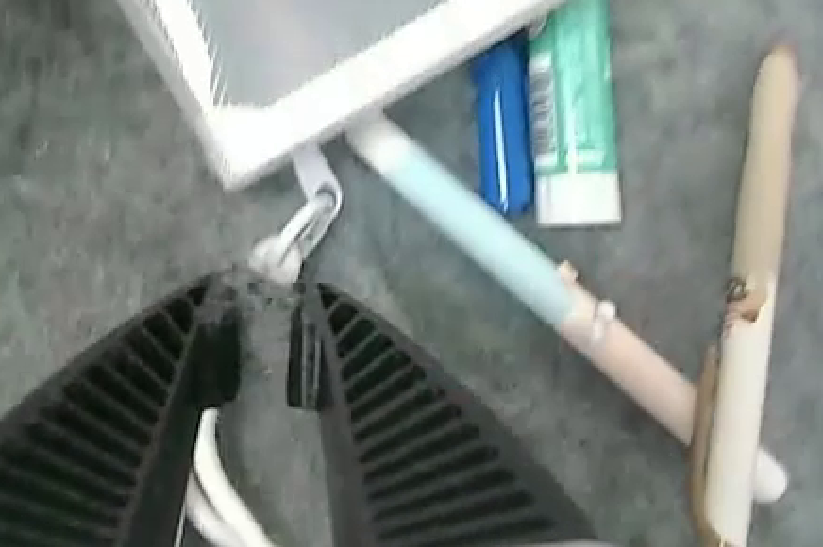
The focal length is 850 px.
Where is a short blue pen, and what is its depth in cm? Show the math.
Pixel: (504, 123)
Edges: (476, 124), (527, 122)
Size in the image = √((527 - 476)² + (124 - 122)²) = 51 px
Actual size ≈ 1.2 cm
Depth = focal length · actual size / size in the image = 850 · 1.2 / 51 = 20.0 cm
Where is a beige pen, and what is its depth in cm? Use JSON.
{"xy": [746, 334], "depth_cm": 20.2}
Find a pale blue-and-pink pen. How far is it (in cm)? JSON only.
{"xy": [520, 276], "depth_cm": 20.4}
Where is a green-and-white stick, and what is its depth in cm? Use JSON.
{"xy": [572, 104], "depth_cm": 20.3}
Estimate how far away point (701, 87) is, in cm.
22.7
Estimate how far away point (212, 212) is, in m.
0.21
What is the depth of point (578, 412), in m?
0.21
